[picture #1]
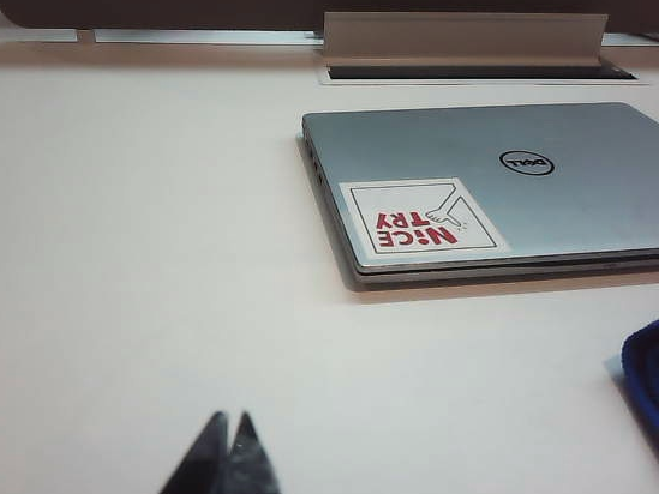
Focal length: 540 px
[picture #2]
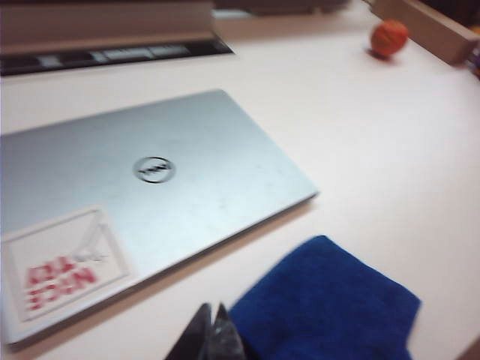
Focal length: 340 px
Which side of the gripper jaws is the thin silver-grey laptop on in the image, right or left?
Left
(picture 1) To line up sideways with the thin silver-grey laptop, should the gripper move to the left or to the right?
Right
